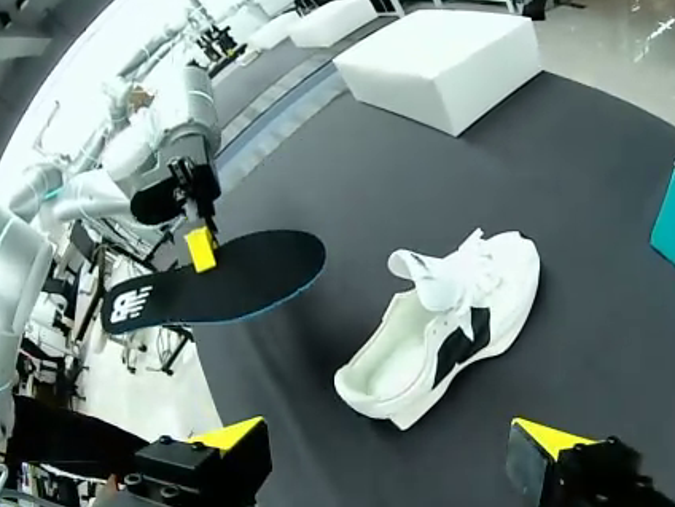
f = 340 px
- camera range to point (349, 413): 0.415 metres
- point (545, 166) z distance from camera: 0.451 metres
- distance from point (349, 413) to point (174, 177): 0.368 metres
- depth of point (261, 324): 0.591 metres
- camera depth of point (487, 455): 0.297 metres
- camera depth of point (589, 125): 0.444 metres
